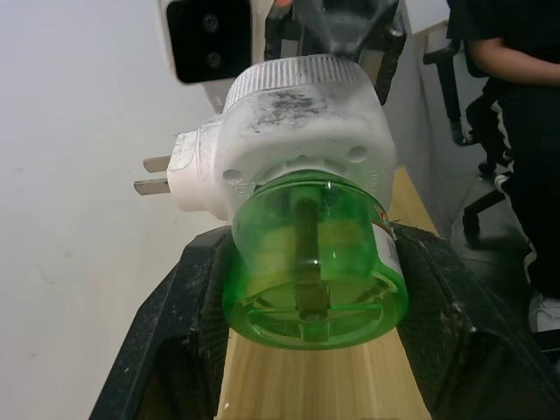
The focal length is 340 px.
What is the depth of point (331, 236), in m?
0.072
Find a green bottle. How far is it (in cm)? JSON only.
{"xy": [316, 283], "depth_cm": 6.9}
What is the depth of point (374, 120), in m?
0.088
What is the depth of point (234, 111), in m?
0.095
